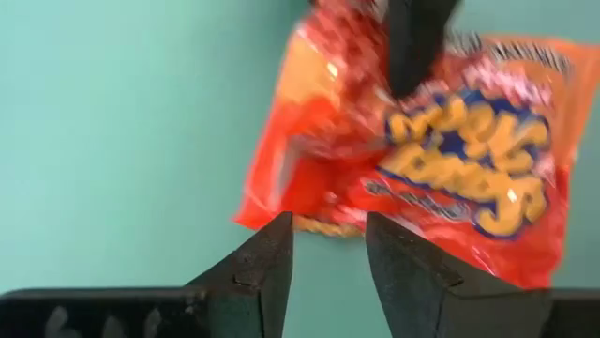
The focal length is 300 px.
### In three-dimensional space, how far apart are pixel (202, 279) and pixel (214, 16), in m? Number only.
0.178

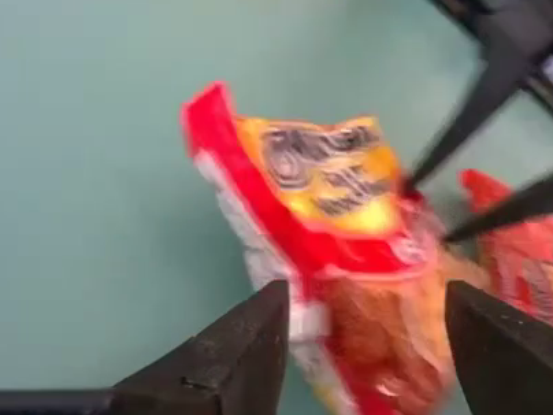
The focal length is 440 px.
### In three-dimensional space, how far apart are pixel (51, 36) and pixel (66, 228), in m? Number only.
0.079

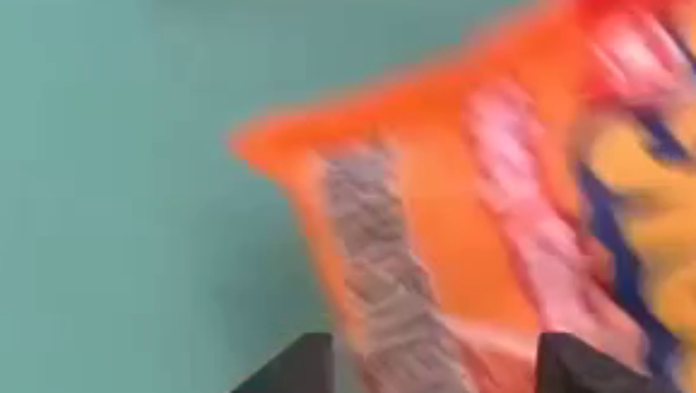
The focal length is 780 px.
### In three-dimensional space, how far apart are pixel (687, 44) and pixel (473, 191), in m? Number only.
0.038

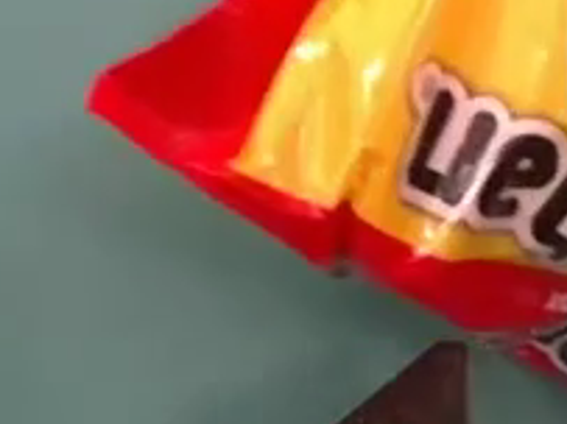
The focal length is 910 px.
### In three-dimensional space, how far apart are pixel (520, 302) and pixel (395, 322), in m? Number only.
0.033

